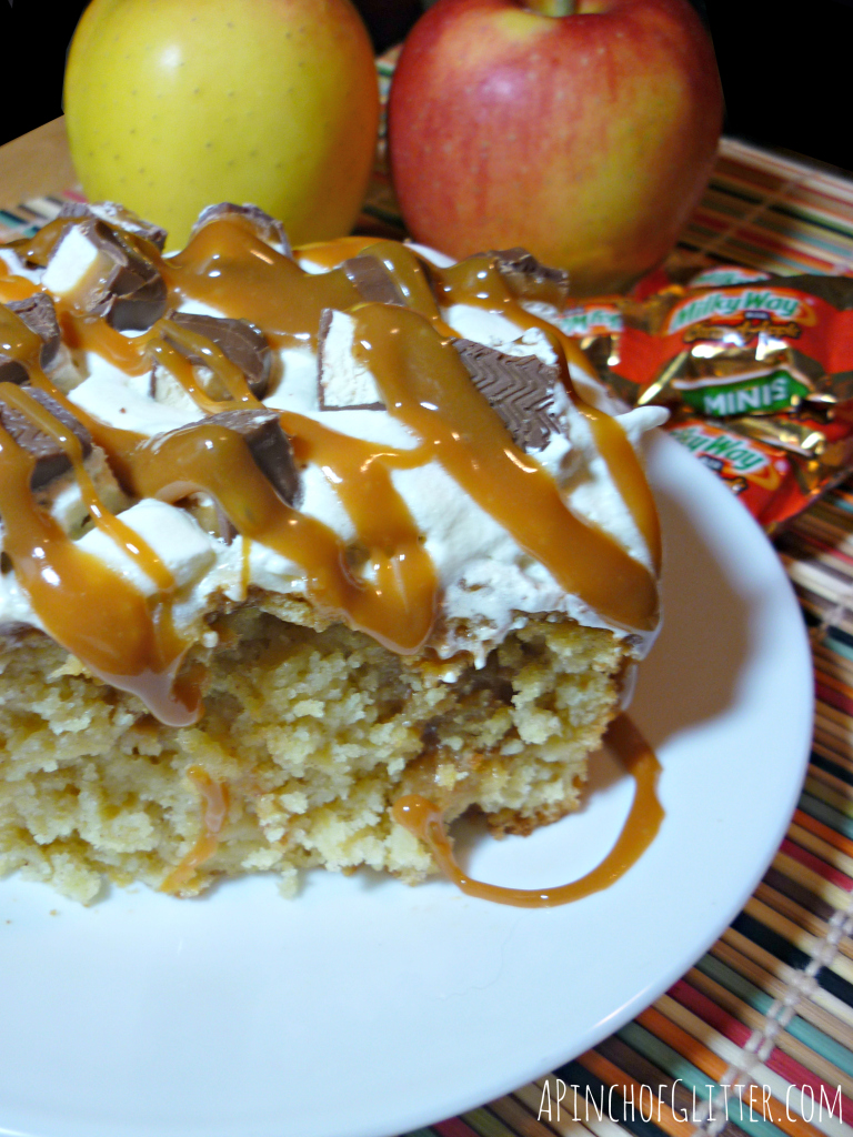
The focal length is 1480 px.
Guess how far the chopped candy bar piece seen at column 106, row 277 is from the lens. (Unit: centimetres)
22.1 centimetres, roughly.

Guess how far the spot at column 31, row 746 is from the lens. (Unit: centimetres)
20.6 centimetres, roughly.

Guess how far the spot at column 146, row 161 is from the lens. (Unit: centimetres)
29.5 centimetres, roughly.

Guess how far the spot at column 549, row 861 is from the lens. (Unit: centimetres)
21.9 centimetres, roughly.

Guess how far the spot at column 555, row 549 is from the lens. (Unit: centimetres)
20.1 centimetres, roughly.

